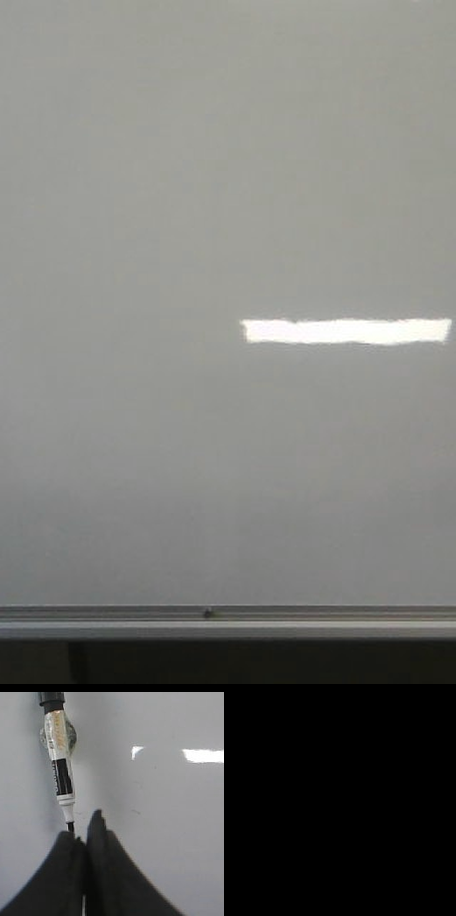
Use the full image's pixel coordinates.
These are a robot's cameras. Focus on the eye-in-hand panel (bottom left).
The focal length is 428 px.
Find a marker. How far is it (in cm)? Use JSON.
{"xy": [57, 734], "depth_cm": 33.7}
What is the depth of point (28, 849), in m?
0.359
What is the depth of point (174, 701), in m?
0.364
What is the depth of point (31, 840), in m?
0.359
